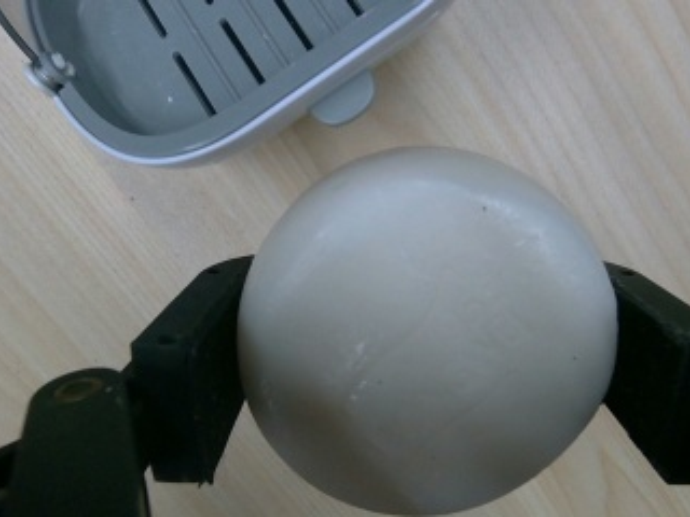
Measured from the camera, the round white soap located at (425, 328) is 0.072 m away.
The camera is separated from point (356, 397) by 0.076 m.
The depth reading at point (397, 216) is 0.069 m.
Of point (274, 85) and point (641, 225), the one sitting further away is point (641, 225).
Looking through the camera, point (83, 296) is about 0.186 m away.
